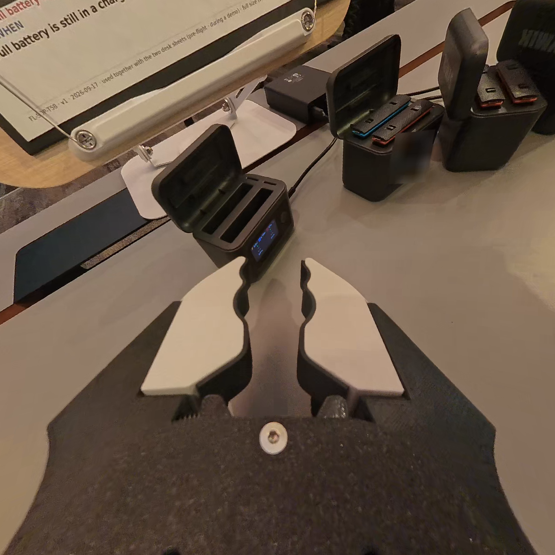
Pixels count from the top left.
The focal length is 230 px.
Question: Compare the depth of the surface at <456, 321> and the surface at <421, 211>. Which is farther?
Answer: The surface at <421, 211>.

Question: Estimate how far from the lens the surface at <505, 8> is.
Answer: Around 13.7 inches.

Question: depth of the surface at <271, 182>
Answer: Around 7.3 inches.

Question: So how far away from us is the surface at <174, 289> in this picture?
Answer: Around 8.5 inches.

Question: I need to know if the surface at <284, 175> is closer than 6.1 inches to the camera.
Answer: No.

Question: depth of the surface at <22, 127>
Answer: Around 6.0 inches.

